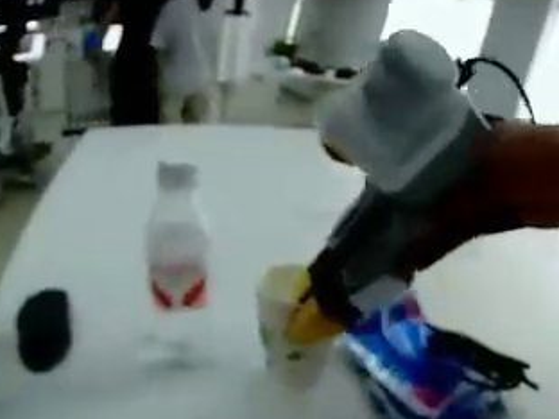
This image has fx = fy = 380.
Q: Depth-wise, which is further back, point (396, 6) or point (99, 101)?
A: point (396, 6)
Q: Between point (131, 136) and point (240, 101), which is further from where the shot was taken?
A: point (240, 101)
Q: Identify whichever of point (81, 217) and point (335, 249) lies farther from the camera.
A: point (81, 217)
